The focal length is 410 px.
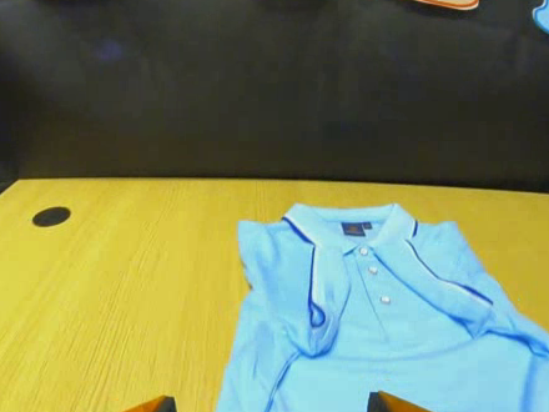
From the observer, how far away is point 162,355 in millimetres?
272

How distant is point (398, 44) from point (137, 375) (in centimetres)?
53.9

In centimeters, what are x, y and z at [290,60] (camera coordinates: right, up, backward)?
(2.0, 22.3, -50.4)

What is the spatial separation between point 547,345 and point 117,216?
0.483 metres

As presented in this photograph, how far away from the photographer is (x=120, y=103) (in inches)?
20.13

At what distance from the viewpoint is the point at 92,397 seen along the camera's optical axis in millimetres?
226

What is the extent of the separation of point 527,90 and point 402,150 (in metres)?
0.251

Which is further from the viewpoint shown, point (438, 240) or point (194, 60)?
point (194, 60)

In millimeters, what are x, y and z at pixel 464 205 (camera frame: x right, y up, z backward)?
(282, 5, -545)

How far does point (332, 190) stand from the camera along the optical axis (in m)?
0.568

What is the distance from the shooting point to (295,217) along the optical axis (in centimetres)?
45.3

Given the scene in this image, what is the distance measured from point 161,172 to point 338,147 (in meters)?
0.265

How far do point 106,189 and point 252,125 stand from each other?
0.232 metres

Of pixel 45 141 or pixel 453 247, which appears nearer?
pixel 453 247

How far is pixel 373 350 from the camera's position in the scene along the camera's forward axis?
28.0 cm

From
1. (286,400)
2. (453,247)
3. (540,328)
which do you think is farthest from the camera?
(453,247)

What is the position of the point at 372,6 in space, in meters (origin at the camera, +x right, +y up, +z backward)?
(0.130, 0.309, -0.468)

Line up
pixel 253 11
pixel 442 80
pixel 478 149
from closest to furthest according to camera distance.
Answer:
pixel 253 11
pixel 442 80
pixel 478 149

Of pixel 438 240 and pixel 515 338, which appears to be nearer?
pixel 515 338

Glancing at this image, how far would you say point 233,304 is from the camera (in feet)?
1.089

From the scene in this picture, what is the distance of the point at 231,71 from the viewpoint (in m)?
0.506

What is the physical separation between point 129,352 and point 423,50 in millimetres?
548

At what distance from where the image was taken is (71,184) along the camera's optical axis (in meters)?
0.547
